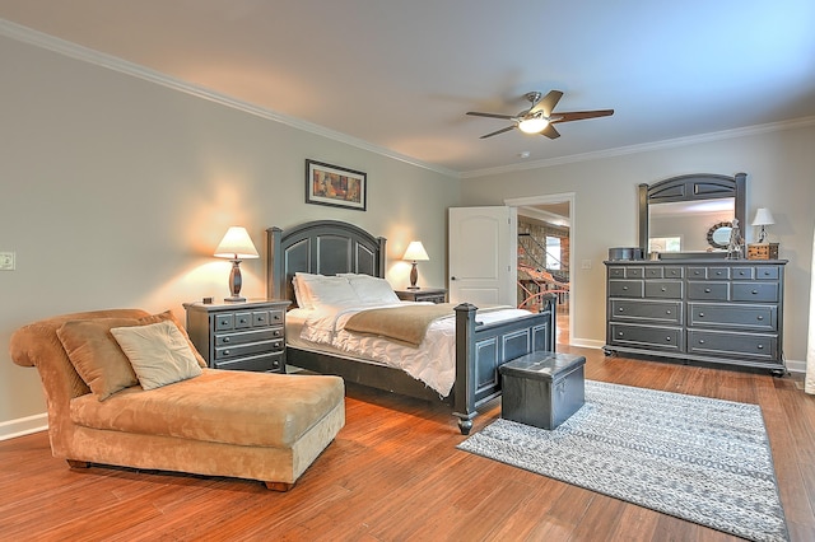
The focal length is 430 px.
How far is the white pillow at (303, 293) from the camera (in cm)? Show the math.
Edges: (303, 272), (301, 308)
True size ≈ 35.5 cm
Size in pixels = √((303 - 301)² + (308 - 272)²) = 36 px
Depth = focal length · true size / size in pixels = 430 · 35.5 / 36 = 424.0 cm
